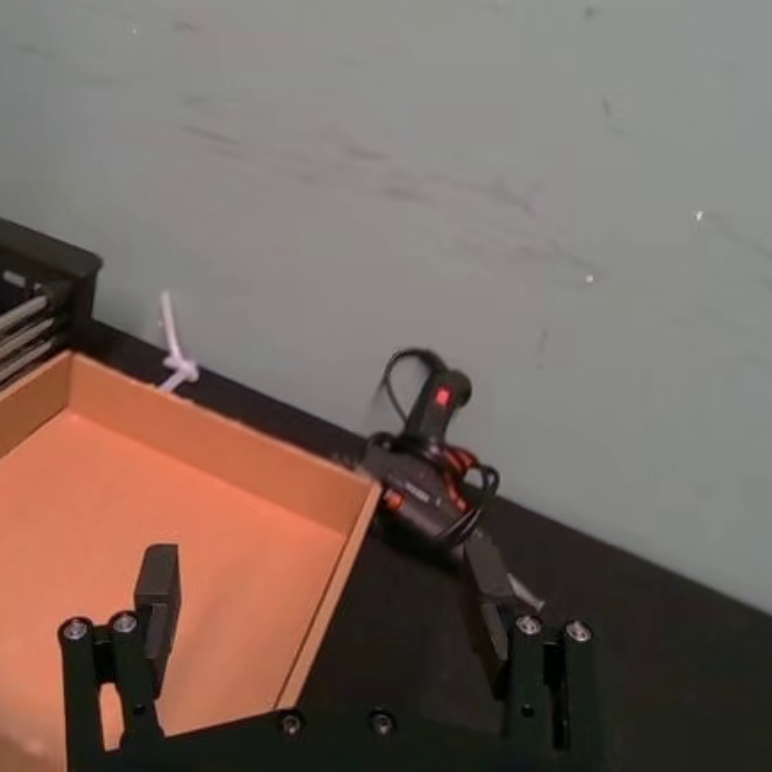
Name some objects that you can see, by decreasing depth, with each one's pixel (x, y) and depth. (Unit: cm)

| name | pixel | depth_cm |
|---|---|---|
| white plastic stick | [185, 370] | 47.8 |
| black soldering gun | [437, 494] | 38.5 |

